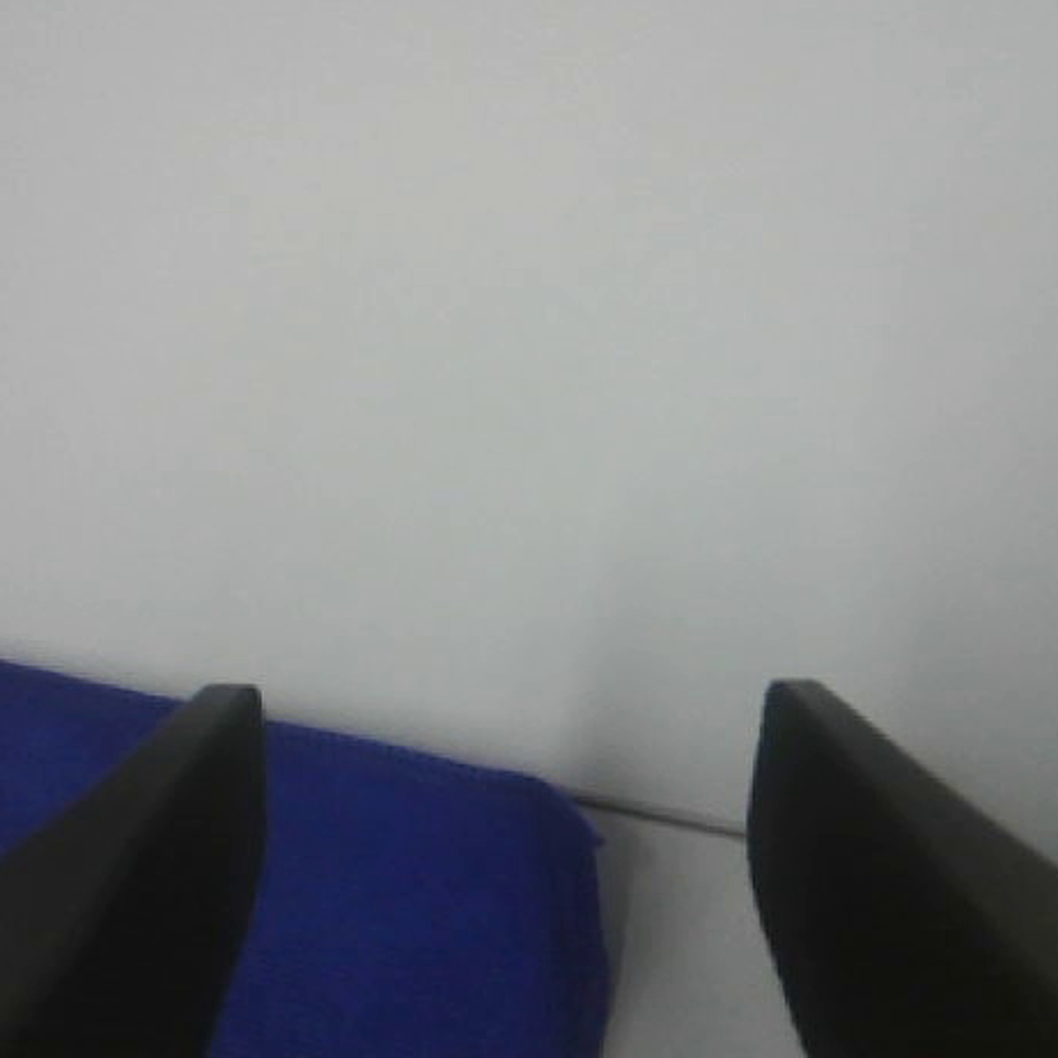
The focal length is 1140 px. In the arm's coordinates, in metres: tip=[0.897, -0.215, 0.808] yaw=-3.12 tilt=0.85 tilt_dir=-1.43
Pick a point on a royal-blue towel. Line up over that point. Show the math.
Royal-blue towel: at (425, 914)
Spot straight below the gripper: (556, 874)
Gap right in the image ≈ -0.022 m
Gap up in the image ≈ -0.006 m
Image right, in the arm's axes = (cos(yaw), sin(yaw)) = (cos(-3.12), sin(-3.12)) = (-1.000, -0.022)
Image up, in the arm's axes = (-sin(yaw), cos(yaw)) = (0.022, -1.000)
Move = gap right * image right + gap up * image up = -0.022 * (-1.000, -0.022) + (-0.006) * (0.022, -1.000) = (0.022, 0.006) m
Target = tip + move = (0.897, -0.215) + (0.022, 0.006) = (0.919, -0.209) m
Length of the move = sqrt(0.022^2 + 0.006^2) = 0.023 m
Already lined up (within 0.02 m)? 0.023 >= 0.02, so no
